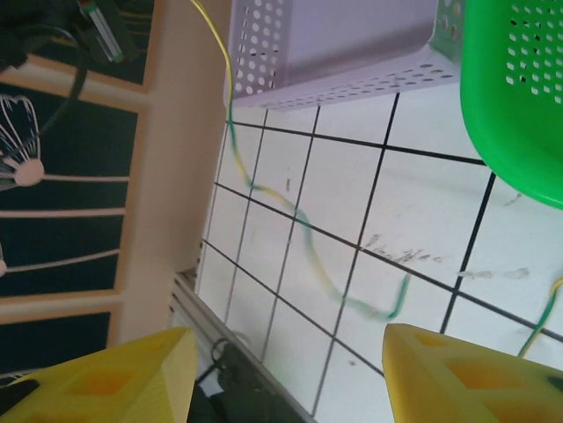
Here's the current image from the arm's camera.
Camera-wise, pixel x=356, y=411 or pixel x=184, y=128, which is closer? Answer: Should be pixel x=356, y=411.
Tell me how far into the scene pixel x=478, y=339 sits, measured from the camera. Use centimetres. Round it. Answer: The camera is 26 centimeters from pixel x=478, y=339.
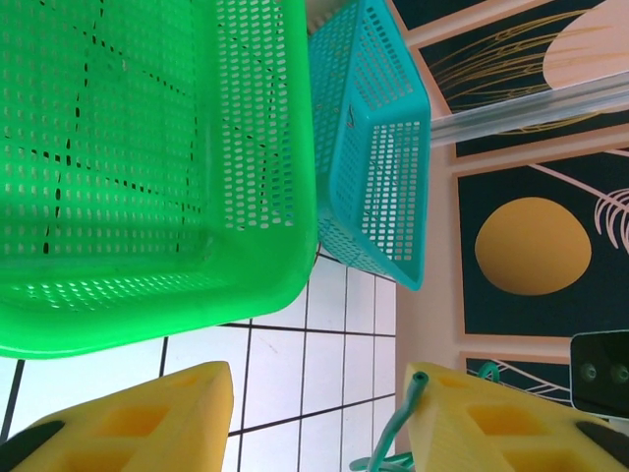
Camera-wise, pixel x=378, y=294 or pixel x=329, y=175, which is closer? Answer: Should be pixel x=329, y=175.
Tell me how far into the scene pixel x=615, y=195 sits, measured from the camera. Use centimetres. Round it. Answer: The camera is 64 centimeters from pixel x=615, y=195.
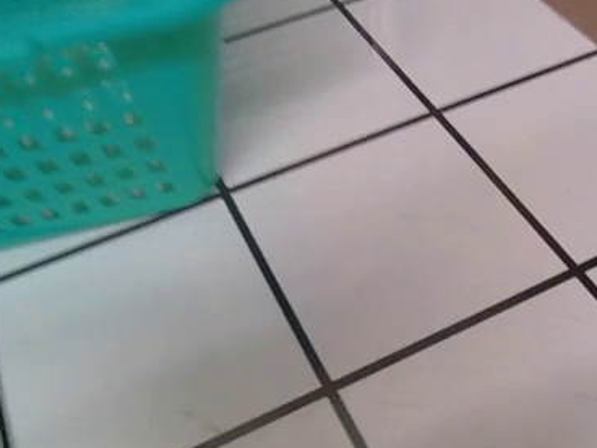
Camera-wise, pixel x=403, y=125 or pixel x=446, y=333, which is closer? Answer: Should be pixel x=446, y=333.
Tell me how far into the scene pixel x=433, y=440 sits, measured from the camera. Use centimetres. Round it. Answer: The camera is 19 centimeters from pixel x=433, y=440.
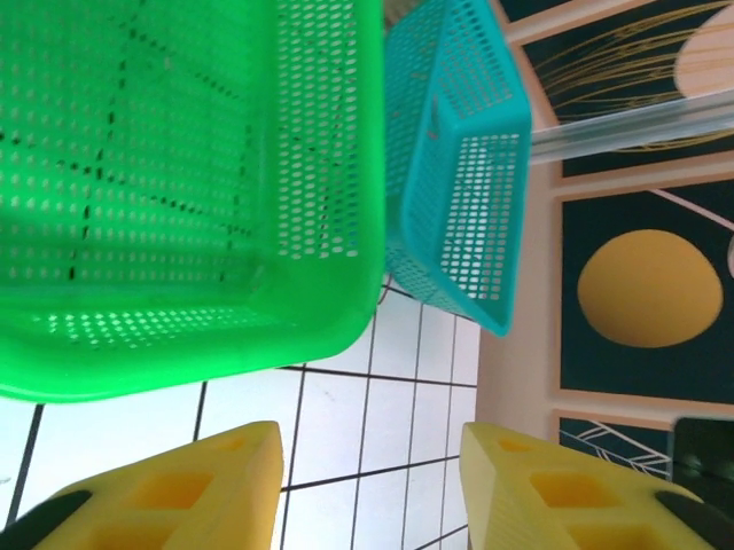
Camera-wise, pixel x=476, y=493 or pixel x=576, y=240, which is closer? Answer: Should be pixel x=476, y=493.
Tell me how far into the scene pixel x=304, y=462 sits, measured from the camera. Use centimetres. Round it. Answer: The camera is 40 centimeters from pixel x=304, y=462.
